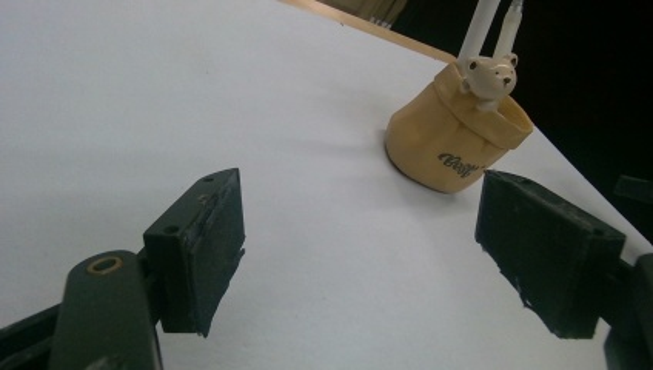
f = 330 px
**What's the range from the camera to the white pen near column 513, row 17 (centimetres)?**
24.3cm

